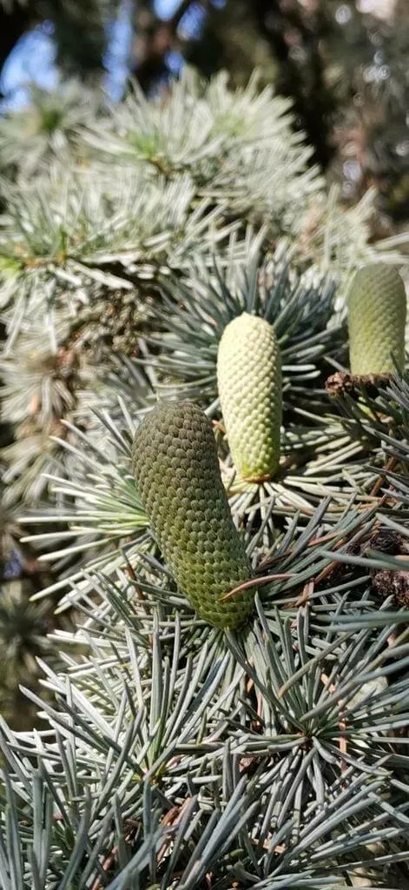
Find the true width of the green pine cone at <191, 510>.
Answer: 1.4 centimetres
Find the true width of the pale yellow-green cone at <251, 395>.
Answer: 1.2 centimetres
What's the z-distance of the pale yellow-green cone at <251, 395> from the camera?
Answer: 24.6 centimetres
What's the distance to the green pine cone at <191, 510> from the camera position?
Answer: 21.7 centimetres
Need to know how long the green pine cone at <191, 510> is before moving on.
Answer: 4.2 centimetres
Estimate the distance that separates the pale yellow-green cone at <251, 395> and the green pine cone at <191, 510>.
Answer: 3.8 centimetres
